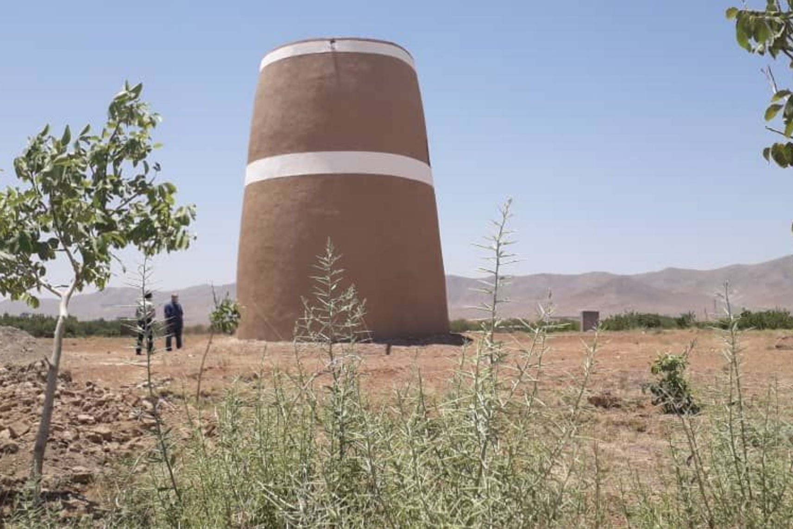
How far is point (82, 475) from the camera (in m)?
6.016
